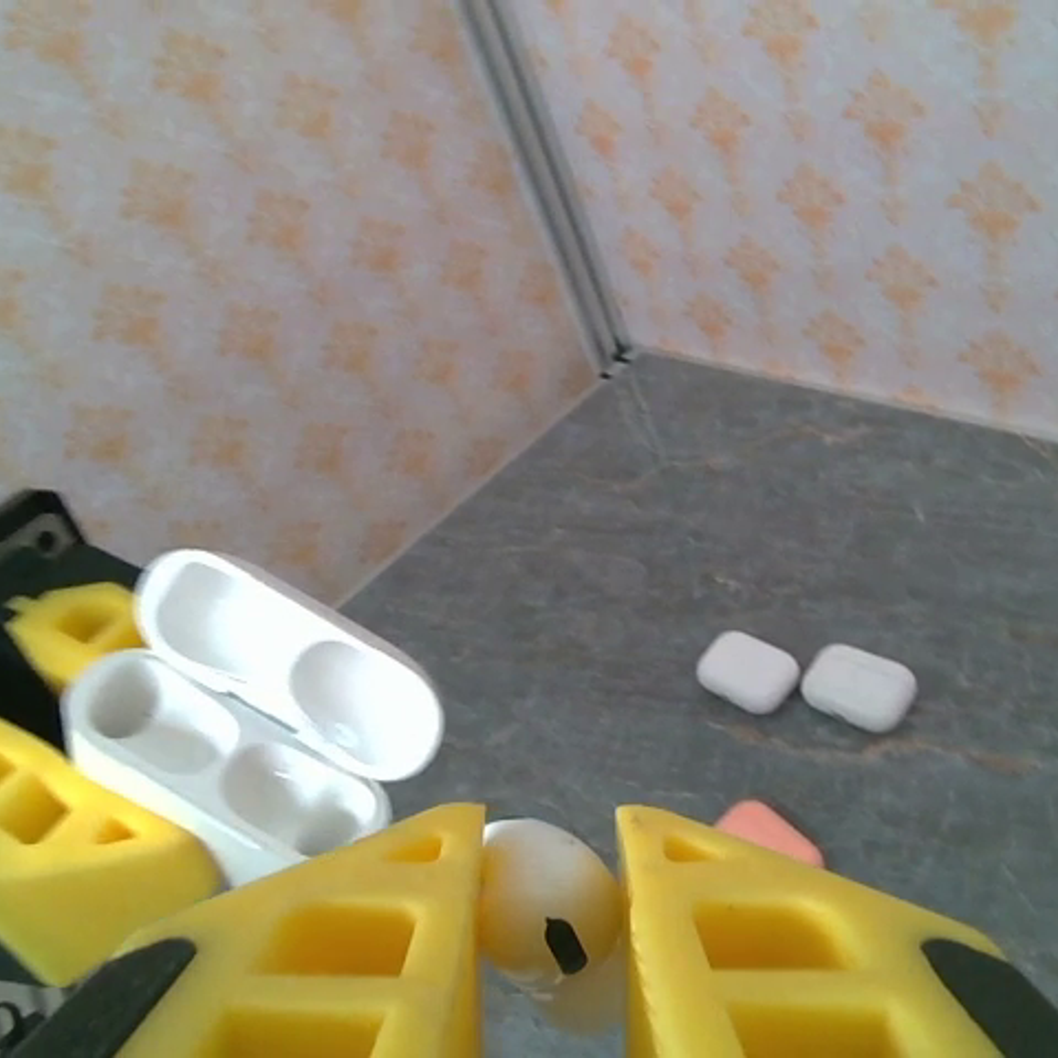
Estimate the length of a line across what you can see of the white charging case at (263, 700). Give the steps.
True size ≈ 4.3 cm
Edge pixels: (179, 824), (326, 609)
Size in the image = √((326 - 179)² + (824 - 609)²) = 260 px
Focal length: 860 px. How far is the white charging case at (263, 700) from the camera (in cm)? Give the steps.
Depth = focal length × true size / size in the image = 860 × 4.3 / 260 = 14.2 cm
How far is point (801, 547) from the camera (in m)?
0.614
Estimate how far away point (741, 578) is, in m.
0.613
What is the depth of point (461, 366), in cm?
87.2
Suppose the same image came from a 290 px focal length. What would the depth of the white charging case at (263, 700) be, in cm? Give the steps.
Depth = focal length × true size / size in the image = 290 × 4.3 / 260 = 4.8 cm
